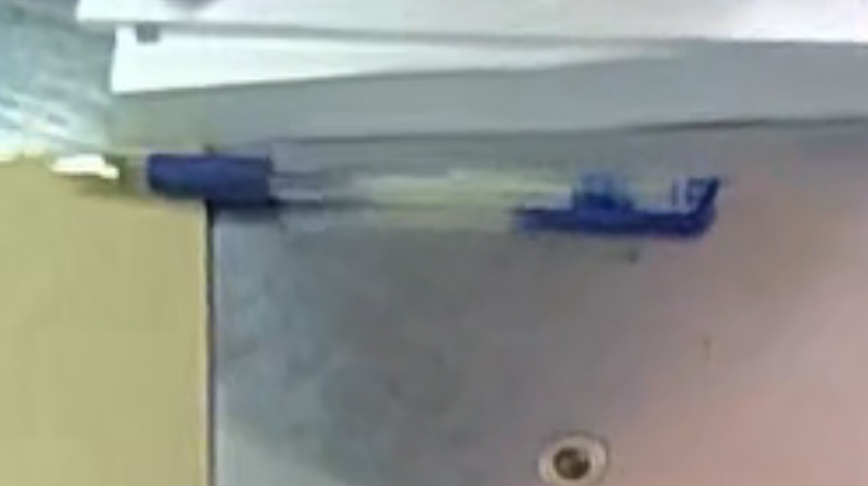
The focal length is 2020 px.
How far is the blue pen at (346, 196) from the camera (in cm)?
50.1
